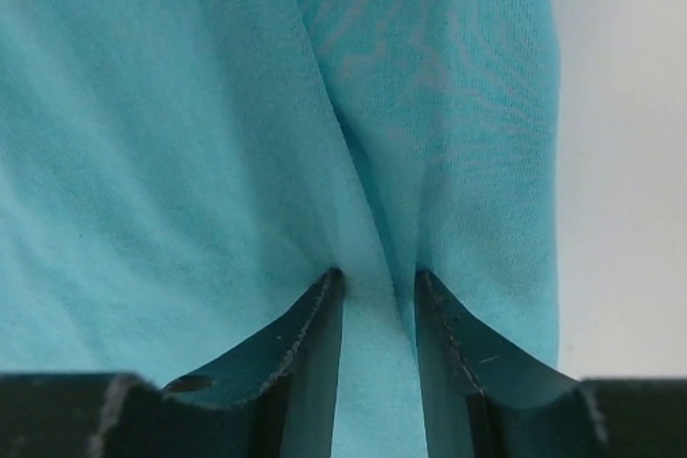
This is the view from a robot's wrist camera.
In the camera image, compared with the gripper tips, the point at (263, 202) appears higher.
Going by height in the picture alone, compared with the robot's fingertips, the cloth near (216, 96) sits higher.
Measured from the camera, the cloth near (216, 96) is 126 mm away.
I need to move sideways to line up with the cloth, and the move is 36 mm to the left.
